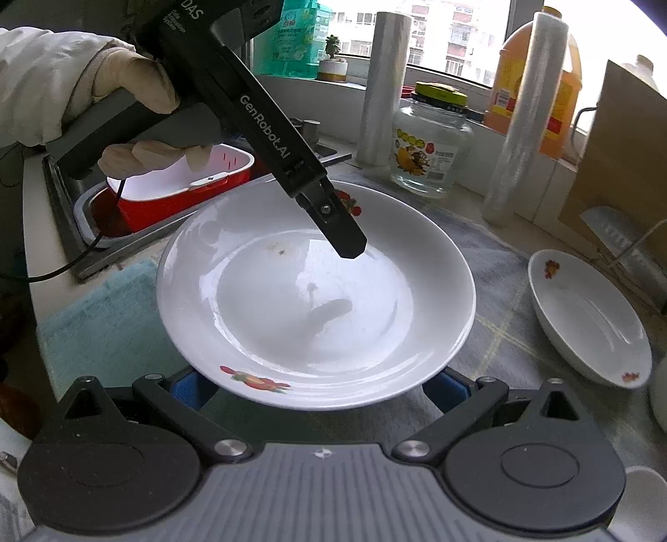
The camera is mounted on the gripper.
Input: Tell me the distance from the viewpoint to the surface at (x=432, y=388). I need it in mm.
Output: I'd say 118 millimetres.
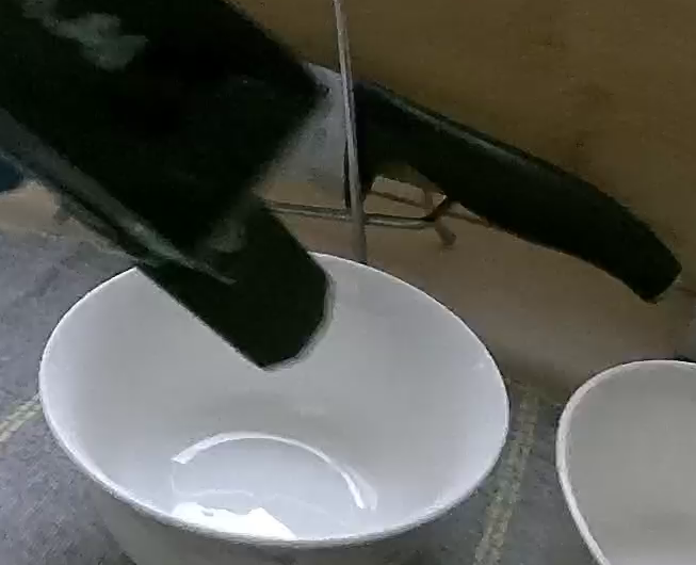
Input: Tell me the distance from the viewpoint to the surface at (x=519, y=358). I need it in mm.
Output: I'd say 302 millimetres.
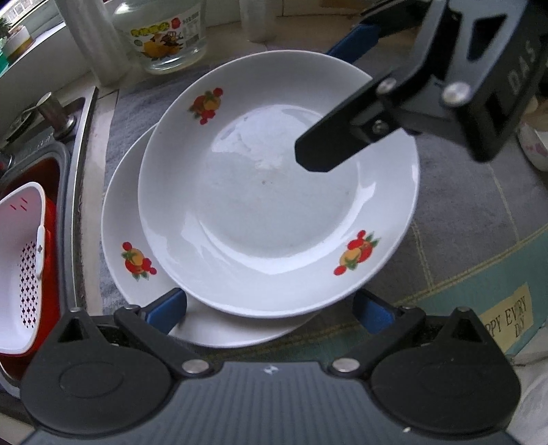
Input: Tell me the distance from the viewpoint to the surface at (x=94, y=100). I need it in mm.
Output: I'd say 254 millimetres.
